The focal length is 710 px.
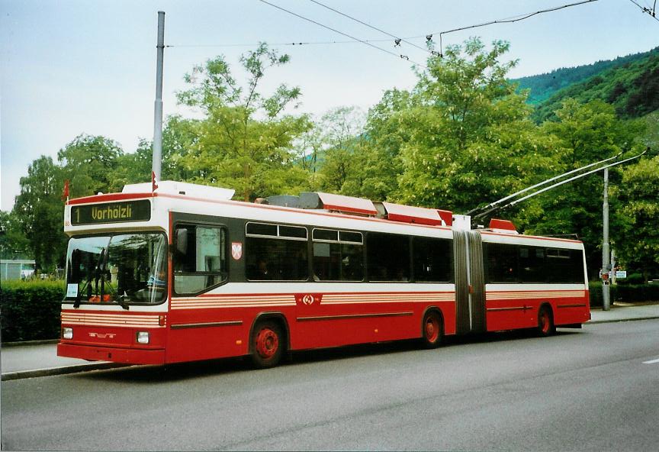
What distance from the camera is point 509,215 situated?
104ft

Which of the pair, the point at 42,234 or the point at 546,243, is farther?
the point at 42,234

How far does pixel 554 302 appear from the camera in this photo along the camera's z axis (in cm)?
2170

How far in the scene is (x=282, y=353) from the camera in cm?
1334

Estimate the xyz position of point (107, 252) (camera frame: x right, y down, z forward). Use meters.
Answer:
(-3.49, 0.41, 11.17)

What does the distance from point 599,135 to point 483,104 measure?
1485 centimetres

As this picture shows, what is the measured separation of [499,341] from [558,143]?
52.9 ft

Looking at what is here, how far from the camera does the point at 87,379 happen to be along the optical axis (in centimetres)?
1102

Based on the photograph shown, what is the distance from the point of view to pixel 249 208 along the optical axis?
12367 millimetres

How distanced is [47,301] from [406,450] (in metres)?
11.3

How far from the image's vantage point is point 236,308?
1187cm

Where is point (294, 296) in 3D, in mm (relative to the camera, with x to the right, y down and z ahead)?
(-644, 1309, 13172)

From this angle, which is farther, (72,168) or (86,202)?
(72,168)

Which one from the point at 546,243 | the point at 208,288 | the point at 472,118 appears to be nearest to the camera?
the point at 208,288

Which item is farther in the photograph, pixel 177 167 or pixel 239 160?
pixel 177 167

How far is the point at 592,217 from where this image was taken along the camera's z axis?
41.2m

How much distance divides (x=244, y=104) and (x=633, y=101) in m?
51.8

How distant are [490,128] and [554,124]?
49.8 feet

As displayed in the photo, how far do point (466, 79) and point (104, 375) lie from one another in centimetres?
2281

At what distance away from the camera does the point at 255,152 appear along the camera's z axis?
2512 cm

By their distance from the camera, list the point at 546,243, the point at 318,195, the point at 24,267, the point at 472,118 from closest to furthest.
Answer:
the point at 318,195, the point at 24,267, the point at 546,243, the point at 472,118

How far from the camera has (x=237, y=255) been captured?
12.0 metres

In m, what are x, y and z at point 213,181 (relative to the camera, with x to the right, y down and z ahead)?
(-4.39, -1.68, 26.77)
